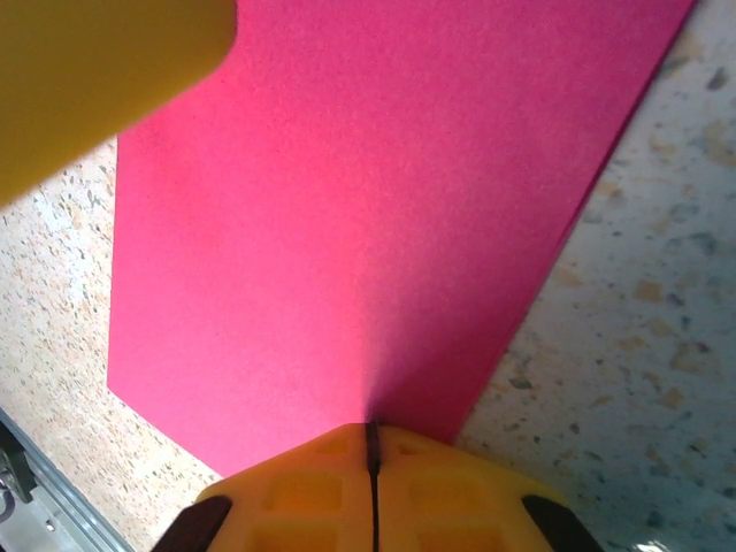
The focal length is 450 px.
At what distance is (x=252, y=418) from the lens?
11.7 cm

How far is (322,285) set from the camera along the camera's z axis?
0.084 m

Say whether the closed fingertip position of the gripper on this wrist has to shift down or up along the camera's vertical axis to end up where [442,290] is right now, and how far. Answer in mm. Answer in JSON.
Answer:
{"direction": "up", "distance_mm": 33}

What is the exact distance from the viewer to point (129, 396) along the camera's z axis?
16.3cm

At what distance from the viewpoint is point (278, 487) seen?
6.9 cm

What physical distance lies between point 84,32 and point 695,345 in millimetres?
69

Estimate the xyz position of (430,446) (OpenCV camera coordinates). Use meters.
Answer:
(0.011, 0.029, 0.079)

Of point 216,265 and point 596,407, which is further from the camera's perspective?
point 216,265

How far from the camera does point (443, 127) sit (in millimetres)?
61

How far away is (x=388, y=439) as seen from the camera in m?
0.081

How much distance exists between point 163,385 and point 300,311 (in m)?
0.078

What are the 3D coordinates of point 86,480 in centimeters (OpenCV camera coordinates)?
(-16.2, 11.4, 25.5)

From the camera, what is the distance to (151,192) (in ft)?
0.346

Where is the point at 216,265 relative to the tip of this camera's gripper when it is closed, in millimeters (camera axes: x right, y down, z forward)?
(-36, -38, 8)

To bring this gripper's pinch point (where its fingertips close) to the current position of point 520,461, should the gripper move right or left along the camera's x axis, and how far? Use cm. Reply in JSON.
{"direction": "right", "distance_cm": 2.4}

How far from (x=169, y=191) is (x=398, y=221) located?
0.060 metres

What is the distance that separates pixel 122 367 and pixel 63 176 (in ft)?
0.217

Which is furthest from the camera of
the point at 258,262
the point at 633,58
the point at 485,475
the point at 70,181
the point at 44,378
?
the point at 44,378

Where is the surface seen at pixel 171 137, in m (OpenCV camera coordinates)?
(-0.041, -0.030, 0.094)

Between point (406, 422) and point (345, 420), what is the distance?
0.016 meters

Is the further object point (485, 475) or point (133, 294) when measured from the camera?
point (133, 294)

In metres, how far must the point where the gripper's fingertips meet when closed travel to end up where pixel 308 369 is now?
0.021

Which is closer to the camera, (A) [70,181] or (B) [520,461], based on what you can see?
(B) [520,461]

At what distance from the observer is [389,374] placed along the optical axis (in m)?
0.084

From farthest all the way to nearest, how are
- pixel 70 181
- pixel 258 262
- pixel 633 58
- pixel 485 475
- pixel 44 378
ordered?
1. pixel 44 378
2. pixel 70 181
3. pixel 258 262
4. pixel 485 475
5. pixel 633 58

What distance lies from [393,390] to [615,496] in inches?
1.52

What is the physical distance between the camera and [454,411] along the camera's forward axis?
0.078m
